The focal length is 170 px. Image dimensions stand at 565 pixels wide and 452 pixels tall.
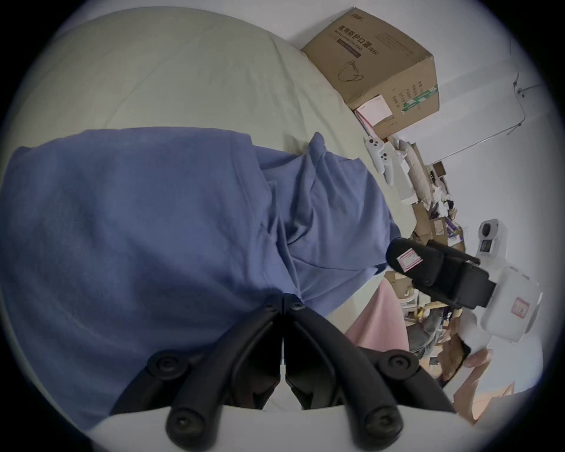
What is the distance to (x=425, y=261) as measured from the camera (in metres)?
0.119

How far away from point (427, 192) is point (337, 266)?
119.5 centimetres

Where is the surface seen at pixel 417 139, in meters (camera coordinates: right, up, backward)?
(1.910, 1.240, -1.646)

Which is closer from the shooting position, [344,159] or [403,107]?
[344,159]

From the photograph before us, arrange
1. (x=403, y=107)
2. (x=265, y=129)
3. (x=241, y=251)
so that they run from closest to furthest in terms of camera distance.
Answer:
(x=241, y=251) < (x=265, y=129) < (x=403, y=107)

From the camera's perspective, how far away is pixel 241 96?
0.159 meters

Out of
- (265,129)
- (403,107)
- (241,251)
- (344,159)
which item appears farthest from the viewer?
(403,107)

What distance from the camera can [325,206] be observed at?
160 mm

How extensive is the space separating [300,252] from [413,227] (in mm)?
806

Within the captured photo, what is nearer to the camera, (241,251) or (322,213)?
(241,251)

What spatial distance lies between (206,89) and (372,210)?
0.819 ft

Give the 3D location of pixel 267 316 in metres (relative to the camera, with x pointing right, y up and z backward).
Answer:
(-0.007, -0.045, -0.076)

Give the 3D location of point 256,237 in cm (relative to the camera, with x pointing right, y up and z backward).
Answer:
(-1.6, -0.7, -10.5)

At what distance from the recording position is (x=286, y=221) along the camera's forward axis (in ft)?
0.435

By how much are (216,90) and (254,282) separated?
0.654ft

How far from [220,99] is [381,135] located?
1072 millimetres

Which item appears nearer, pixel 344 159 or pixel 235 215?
pixel 235 215

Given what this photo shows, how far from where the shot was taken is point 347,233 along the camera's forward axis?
0.171m

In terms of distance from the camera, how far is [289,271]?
0.390 feet

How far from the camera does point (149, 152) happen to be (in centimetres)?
7.4

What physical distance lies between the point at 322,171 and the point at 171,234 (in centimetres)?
14.9

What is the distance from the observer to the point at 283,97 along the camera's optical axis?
0.218 m

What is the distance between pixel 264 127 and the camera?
166 mm
